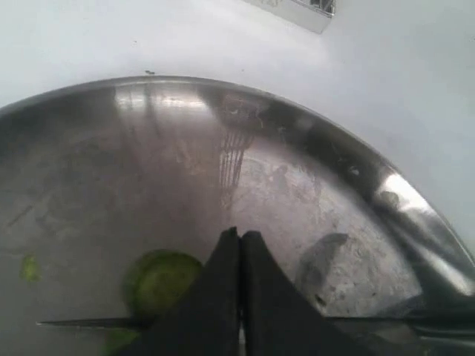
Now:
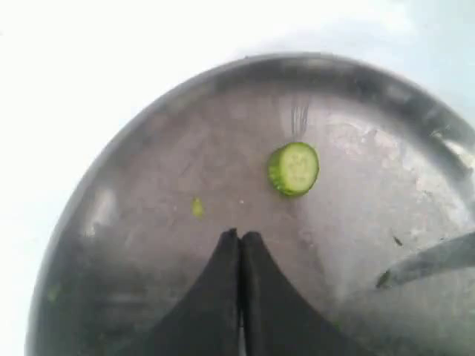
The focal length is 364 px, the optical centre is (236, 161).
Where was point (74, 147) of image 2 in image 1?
out of view
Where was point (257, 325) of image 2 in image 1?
on the gripper
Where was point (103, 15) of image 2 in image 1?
out of view
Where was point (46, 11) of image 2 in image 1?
out of view
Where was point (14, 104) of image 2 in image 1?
out of view
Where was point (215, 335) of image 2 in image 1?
on the gripper
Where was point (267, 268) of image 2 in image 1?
on the gripper
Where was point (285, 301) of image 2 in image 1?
on the gripper
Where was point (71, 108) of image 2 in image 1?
out of view
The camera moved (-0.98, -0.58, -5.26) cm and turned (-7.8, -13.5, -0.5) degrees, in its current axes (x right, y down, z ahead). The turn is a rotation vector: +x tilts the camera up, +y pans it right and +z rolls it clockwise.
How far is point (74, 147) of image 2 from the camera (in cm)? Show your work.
Same point in image 1: out of view, so can't triangulate
Estimated depth: about 18.7 cm
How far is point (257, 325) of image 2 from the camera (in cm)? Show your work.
Same point in image 1: it moves with the camera, so can't triangulate
Estimated depth: about 6.8 cm
